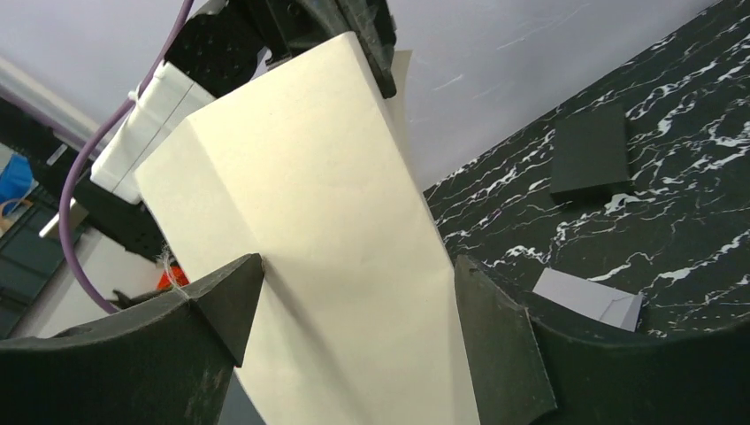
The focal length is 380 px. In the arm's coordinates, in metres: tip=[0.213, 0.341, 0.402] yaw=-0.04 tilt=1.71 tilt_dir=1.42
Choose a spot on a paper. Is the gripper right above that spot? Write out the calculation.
Paper: at (610, 305)
Going straight down, the gripper lands: below the picture
Offset right in the picture ~ 0.082 m
Offset up in the picture ~ 0.164 m
Picture right, in the arm's axes = (cos(yaw), sin(yaw)) = (cos(-0.04), sin(-0.04)) = (0.999, -0.040)
Picture up, in the arm's axes = (-sin(yaw), cos(yaw)) = (0.040, 0.999)
Move = offset right * picture right + offset up * picture up = 0.082 * (0.999, -0.040) + 0.164 * (0.040, 0.999) = (0.088, 0.161) m
Target = tip + move = (0.213, 0.341) + (0.088, 0.161) = (0.301, 0.502) m
Length of the move = sqrt(0.088**2 + 0.161**2) = 0.183 m
Lined up (within 0.02 m)? 0.183 >= 0.02, so no
